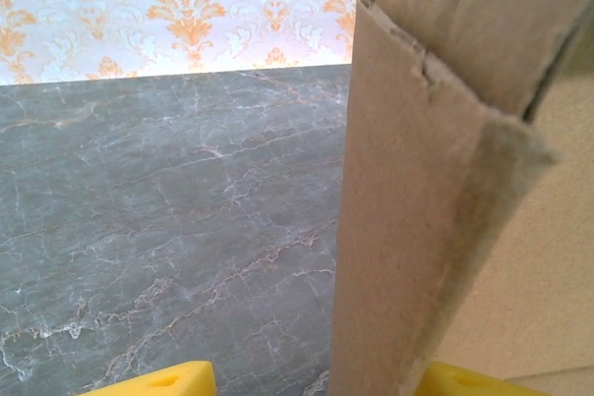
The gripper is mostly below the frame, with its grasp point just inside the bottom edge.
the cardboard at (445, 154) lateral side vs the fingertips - Right
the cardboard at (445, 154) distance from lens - 4.2 cm
